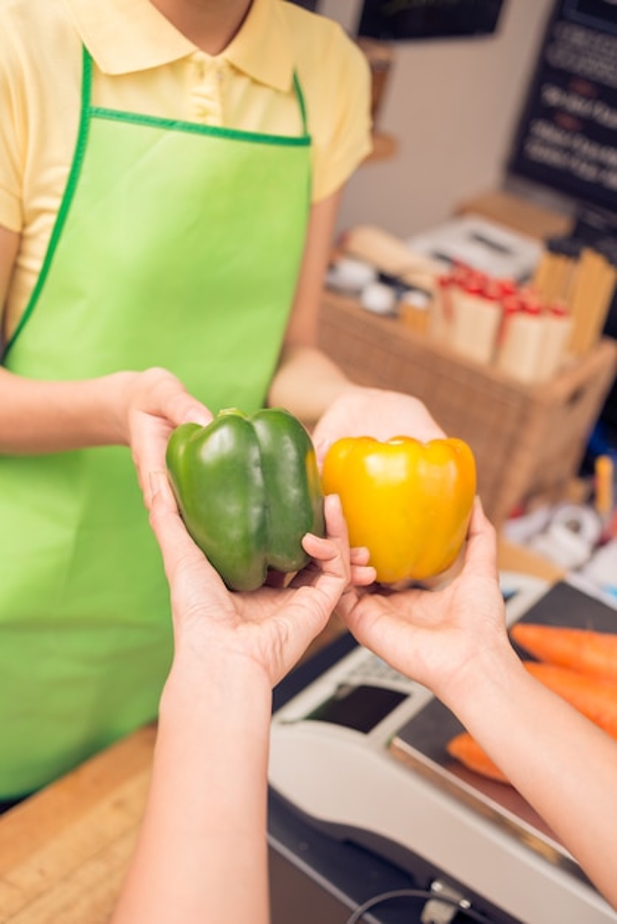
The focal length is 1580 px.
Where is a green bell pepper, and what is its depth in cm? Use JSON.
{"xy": [247, 492], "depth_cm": 83.9}
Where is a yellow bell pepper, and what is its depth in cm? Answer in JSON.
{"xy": [403, 501], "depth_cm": 91.2}
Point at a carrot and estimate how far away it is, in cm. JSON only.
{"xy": [474, 756], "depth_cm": 87.4}
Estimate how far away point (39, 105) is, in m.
0.883
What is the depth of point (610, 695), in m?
0.915
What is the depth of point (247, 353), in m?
1.037
